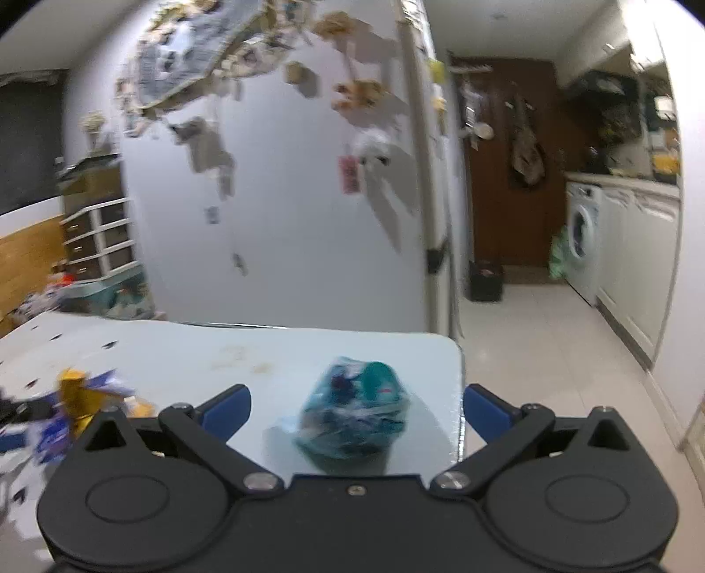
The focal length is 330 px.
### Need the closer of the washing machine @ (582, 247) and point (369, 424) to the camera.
Point (369, 424)

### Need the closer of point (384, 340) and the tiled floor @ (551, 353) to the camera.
Point (384, 340)

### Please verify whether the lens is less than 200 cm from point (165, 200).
Yes

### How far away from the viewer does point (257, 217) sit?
~0.947 m

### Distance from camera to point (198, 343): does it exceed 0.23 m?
Yes

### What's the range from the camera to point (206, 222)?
~1.009 m

